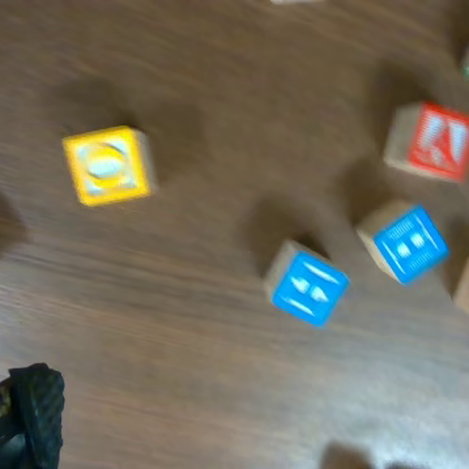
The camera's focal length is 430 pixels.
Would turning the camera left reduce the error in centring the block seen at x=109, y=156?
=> Yes.
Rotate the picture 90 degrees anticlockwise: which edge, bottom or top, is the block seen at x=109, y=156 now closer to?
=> Bottom.
